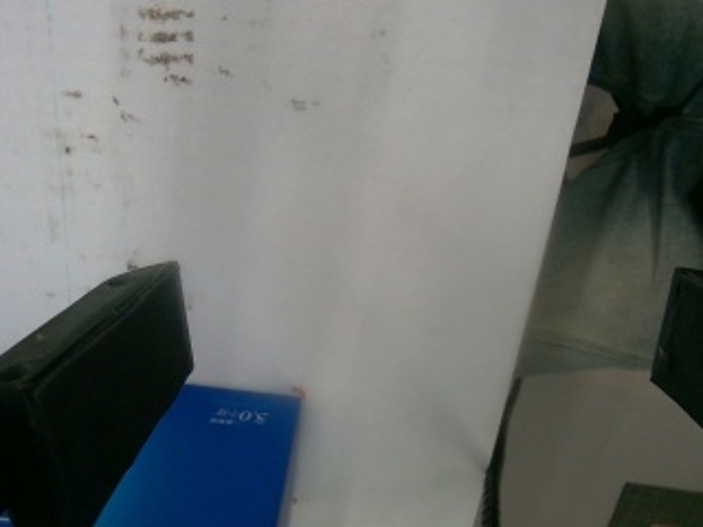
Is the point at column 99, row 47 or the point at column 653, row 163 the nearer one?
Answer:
The point at column 99, row 47.
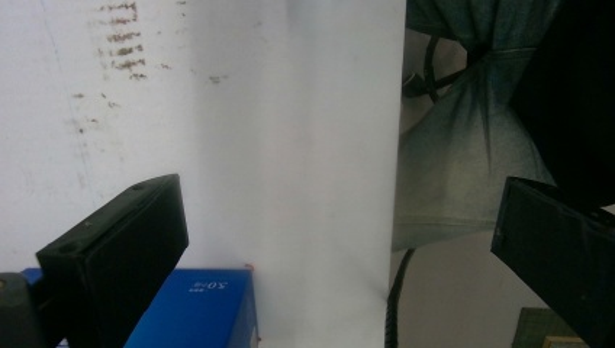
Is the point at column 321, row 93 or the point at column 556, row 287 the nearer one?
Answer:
The point at column 556, row 287.
